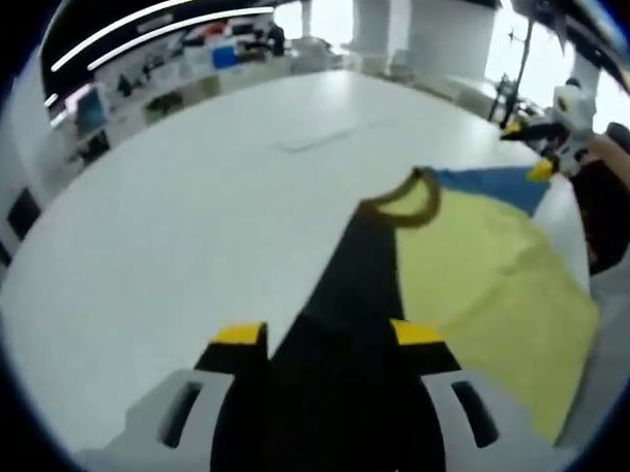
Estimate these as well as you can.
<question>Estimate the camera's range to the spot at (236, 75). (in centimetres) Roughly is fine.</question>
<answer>159 cm</answer>
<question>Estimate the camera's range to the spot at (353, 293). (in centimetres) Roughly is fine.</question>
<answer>18 cm</answer>
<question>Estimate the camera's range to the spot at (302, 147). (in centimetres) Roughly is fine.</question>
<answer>35 cm</answer>
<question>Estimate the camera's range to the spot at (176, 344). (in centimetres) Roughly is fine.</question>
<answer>15 cm</answer>
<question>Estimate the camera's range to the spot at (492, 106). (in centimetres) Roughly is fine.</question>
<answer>110 cm</answer>
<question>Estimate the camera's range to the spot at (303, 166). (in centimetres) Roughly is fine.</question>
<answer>31 cm</answer>
